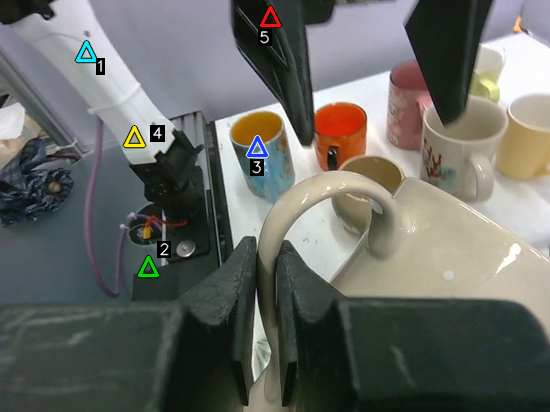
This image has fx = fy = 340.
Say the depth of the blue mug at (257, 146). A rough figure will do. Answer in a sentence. Measured from the camera, the blue mug at (257, 146) is 48 cm away.
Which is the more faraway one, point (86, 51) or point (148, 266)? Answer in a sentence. Comparing point (86, 51) with point (148, 266), the object at greater depth is point (148, 266).
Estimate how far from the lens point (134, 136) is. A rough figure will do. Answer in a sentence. Judging by eye, point (134, 136) is 42 cm from the camera.
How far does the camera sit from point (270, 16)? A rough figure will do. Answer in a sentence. The image puts point (270, 16) at a depth of 15 cm.
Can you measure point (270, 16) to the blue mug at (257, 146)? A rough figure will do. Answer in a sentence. The direct distance between point (270, 16) and the blue mug at (257, 146) works out to 33 cm.
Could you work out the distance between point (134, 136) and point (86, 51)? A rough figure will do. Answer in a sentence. Going straight from point (134, 136) to point (86, 51) covers 11 cm.
